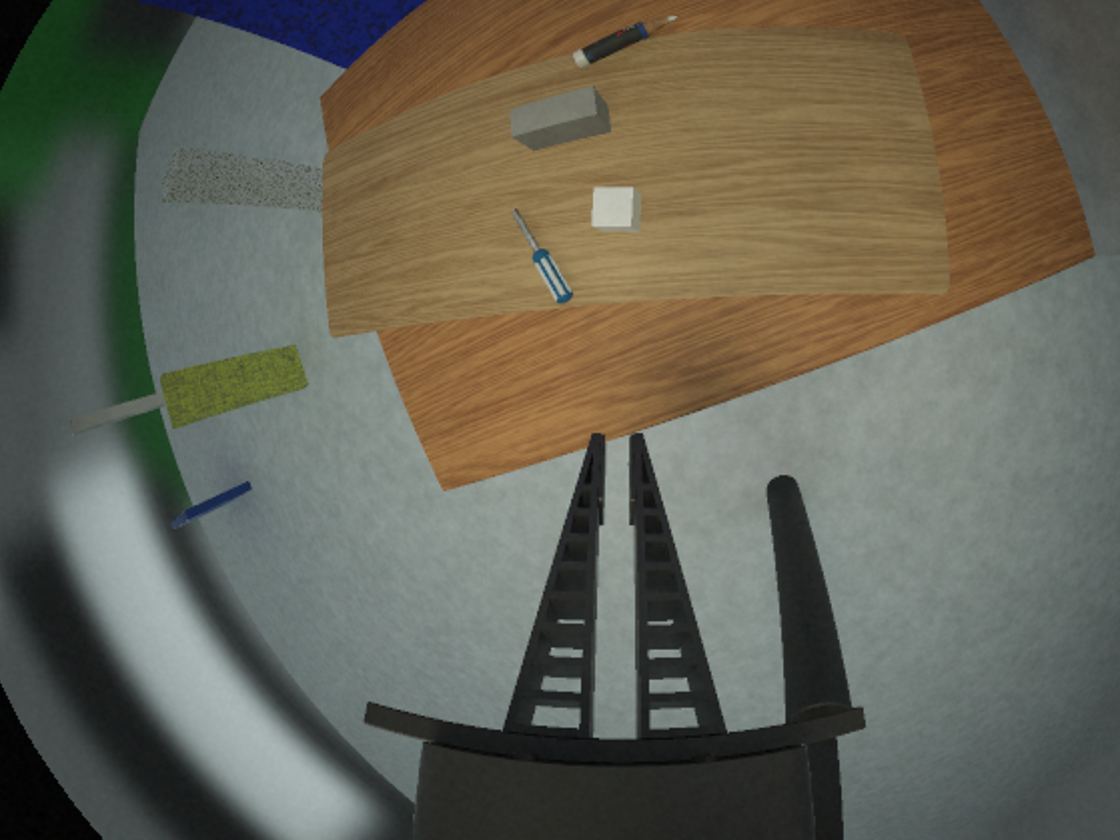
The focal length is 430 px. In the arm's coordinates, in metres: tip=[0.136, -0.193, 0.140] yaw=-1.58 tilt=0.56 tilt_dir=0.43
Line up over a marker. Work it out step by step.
Marker: pixel (618, 41)
Spot straight below the gripper: (686, 353)
Gap right in the picture ≈ -0.060 m
Gap up in the picture ≈ 0.282 m
Picture right, in the arm's axes = (cos(yaw), sin(yaw)) = (cos(-1.58), sin(-1.58)) = (-0.009, -1.000)
Picture up, in the arm's axes = (-sin(yaw), cos(yaw)) = (1.000, -0.009)
Move = gap right × picture right + gap up × picture up = -0.060 × (-0.009, -1.000) + 0.282 × (1.000, -0.009) = (0.283, 0.057) m
Goal = tip + move = (0.136, -0.193) + (0.283, 0.057) = (0.419, -0.136) m
Length of the move = √(0.283² + 0.057²) = 0.289 m
Already lined up (within 0.02 m)? 0.289 ≥ 0.02, so no
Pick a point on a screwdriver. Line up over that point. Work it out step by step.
Screwdriver: pixel (545, 265)
Spot straight below the gripper: (686, 353)
Gap right in the picture ≈ -0.120 m
Gap up in the picture ≈ 0.073 m
Picture right, in the arm's axes = (cos(yaw), sin(yaw)) = (cos(-1.58), sin(-1.58)) = (-0.009, -1.000)
Picture up, in the arm's axes = (-sin(yaw), cos(yaw)) = (1.000, -0.009)
Move = gap right × picture right + gap up × picture up = -0.120 × (-0.009, -1.000) + 0.073 × (1.000, -0.009) = (0.074, 0.119) m
Goal = tip + move = (0.136, -0.193) + (0.074, 0.119) = (0.210, -0.074) m
Length of the move = √(0.074² + 0.119²) = 0.140 m
Already lined up (within 0.02 m)? 0.140 ≥ 0.02, so no
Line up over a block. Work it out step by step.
Block: pixel (616, 209)
Spot straight below the gripper: (686, 353)
Gap right in the picture ≈ -0.054 m
Gap up in the picture ≈ 0.116 m
Picture right, in the arm's axes = (cos(yaw), sin(yaw)) = (cos(-1.58), sin(-1.58)) = (-0.009, -1.000)
Picture up, in the arm's axes = (-sin(yaw), cos(yaw)) = (1.000, -0.009)
Move = gap right × picture right + gap up × picture up = -0.054 × (-0.009, -1.000) + 0.116 × (1.000, -0.009) = (0.116, 0.053) m
Goal = tip + move = (0.136, -0.193) + (0.116, 0.053) = (0.252, -0.140) m
Length of the move = √(0.116² + 0.053²) = 0.128 m
Already lined up (within 0.02 m)? 0.128 ≥ 0.02, so no
